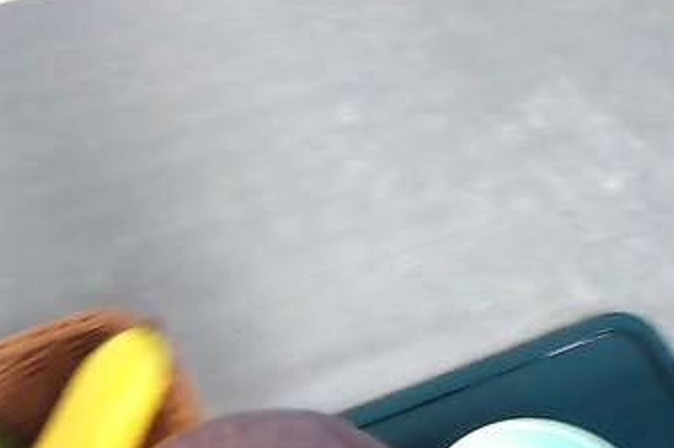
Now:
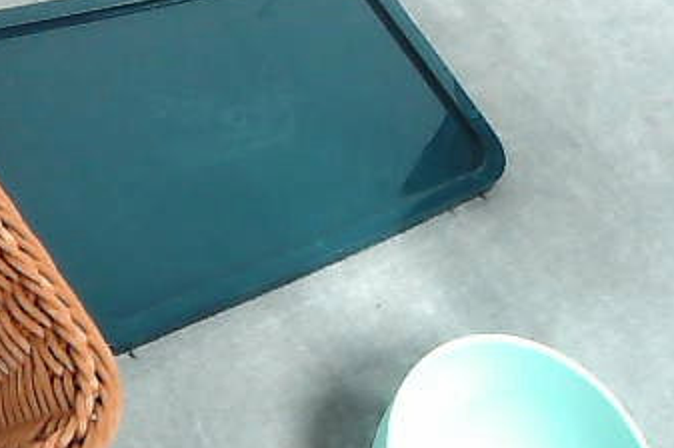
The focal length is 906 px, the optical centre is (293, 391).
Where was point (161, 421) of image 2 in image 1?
out of view
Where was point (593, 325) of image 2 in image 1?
out of view
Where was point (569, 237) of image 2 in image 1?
out of view
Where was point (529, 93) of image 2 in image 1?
out of view
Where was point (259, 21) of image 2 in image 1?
[539, 400]
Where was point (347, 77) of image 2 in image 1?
out of view
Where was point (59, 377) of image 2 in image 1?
out of view
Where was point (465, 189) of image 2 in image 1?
out of view
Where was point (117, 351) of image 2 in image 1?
out of view
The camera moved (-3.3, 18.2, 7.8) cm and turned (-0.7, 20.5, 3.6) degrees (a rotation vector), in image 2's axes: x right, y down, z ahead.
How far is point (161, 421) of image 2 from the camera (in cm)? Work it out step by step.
Same point in image 1: out of view, so can't triangulate
Depth by eye: about 35.2 cm
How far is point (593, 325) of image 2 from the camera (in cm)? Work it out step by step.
Same point in image 1: out of view, so can't triangulate
Depth by eye: about 46.3 cm
